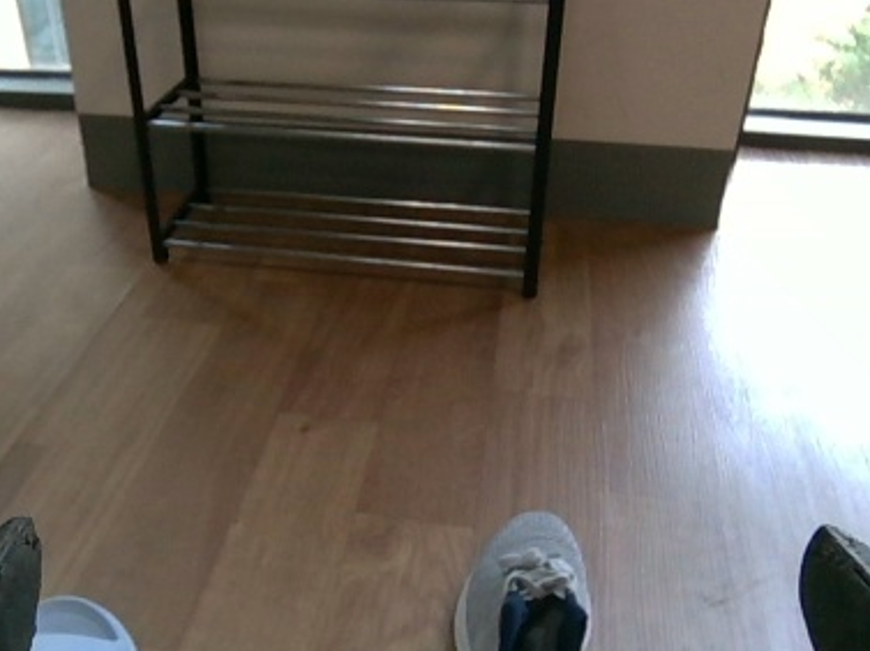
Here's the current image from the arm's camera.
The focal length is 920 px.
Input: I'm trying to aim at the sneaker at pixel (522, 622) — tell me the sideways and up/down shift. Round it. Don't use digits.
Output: right: nine centimetres, down: thirty-two centimetres
